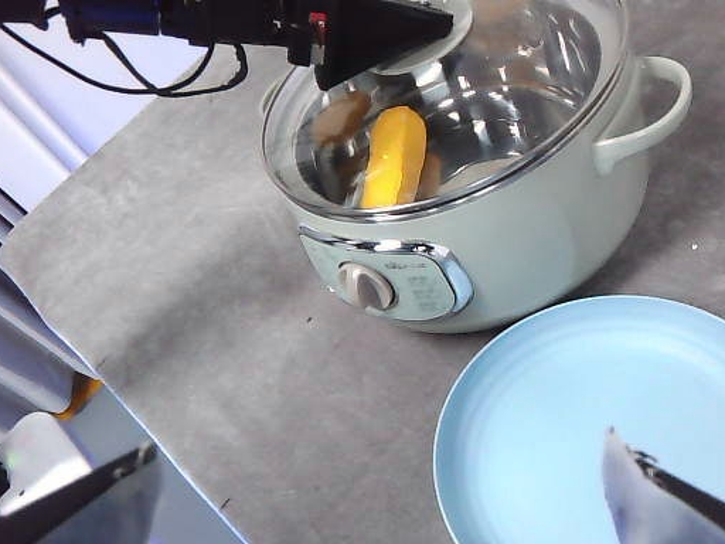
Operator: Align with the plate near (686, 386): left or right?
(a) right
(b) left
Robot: a
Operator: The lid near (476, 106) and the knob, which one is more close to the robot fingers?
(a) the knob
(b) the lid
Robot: a
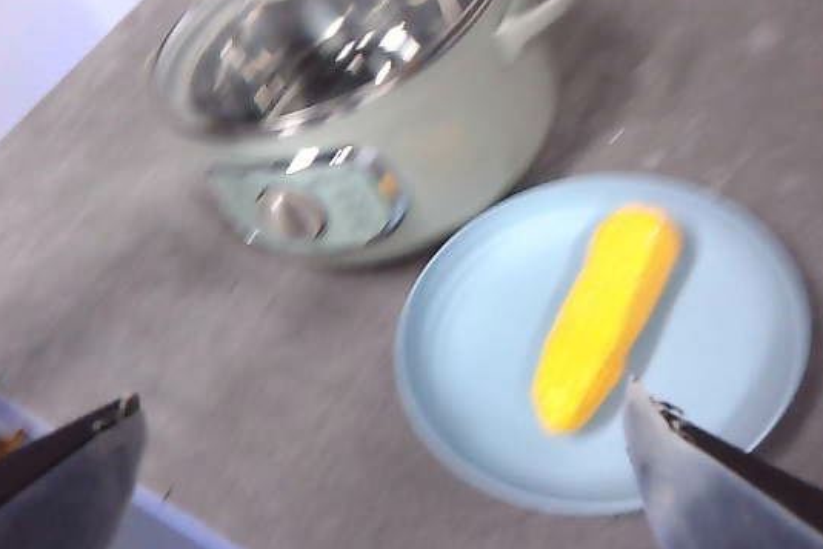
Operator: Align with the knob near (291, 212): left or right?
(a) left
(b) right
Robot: a
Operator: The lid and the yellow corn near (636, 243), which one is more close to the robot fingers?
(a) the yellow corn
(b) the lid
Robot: a
